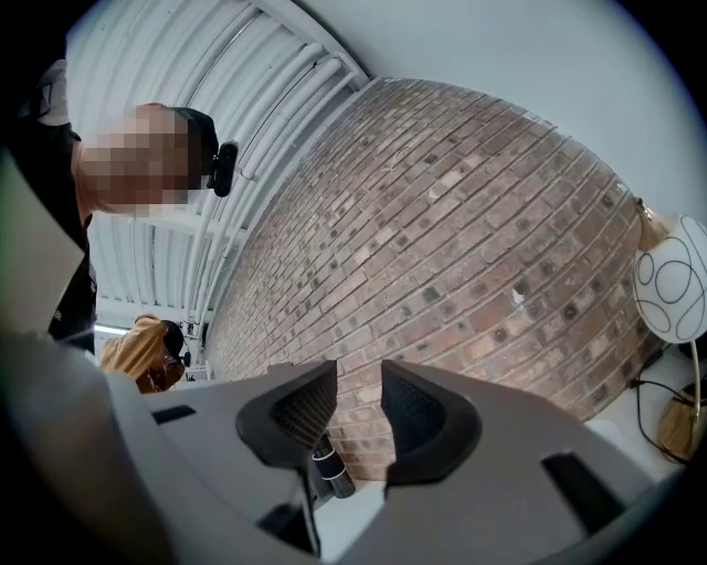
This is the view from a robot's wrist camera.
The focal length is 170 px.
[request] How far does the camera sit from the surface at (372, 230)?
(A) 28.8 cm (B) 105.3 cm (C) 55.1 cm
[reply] C
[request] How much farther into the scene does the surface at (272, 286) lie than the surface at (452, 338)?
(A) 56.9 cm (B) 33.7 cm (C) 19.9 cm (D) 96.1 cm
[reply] A
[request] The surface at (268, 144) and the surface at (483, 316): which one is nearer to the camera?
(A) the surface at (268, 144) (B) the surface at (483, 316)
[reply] B
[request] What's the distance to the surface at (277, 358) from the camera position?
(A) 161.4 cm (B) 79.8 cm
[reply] B
